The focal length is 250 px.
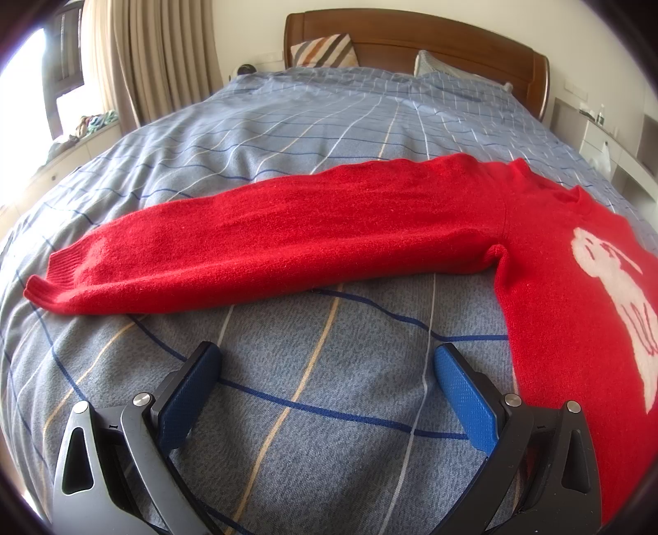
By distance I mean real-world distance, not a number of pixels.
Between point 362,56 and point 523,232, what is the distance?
1674 mm

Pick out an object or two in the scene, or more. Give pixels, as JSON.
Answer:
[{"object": "ribbed cuff", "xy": [45, 284]}, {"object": "red knitted sweater", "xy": [555, 255]}]

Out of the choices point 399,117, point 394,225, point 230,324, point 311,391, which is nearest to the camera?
point 311,391

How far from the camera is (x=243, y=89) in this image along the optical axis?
2.384ft

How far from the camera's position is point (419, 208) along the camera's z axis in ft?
0.477

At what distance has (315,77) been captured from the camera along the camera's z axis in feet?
2.616

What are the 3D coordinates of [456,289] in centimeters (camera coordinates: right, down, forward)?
(6.3, 0.8, 11.0)

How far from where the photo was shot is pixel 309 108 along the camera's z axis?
402 millimetres

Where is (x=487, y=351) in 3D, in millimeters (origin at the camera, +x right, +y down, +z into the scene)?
(67, 32, 86)

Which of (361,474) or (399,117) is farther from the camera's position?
(399,117)

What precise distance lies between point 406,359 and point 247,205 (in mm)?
124

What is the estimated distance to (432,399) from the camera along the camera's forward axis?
2.99 inches

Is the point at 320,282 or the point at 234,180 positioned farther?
the point at 234,180

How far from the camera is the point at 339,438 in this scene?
6.6 cm

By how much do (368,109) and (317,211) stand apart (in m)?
0.411

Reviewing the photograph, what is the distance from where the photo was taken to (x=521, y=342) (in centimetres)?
8.3

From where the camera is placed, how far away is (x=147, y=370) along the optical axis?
0.273 ft

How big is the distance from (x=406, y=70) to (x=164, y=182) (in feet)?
5.087
